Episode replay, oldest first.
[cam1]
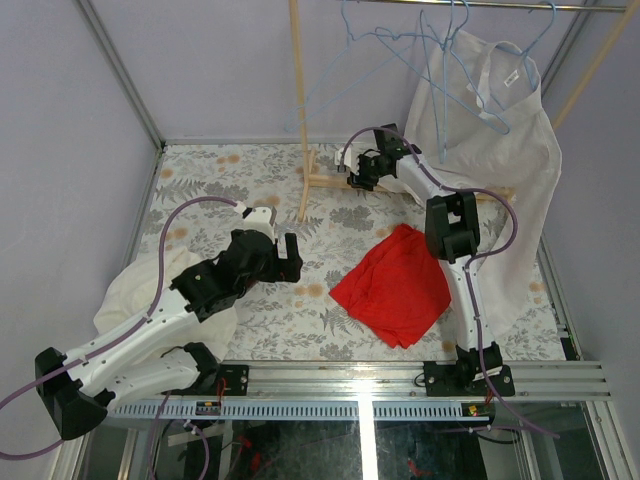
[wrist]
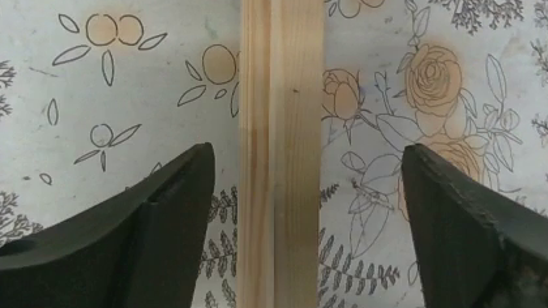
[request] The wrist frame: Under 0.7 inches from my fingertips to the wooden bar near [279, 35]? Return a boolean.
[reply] false
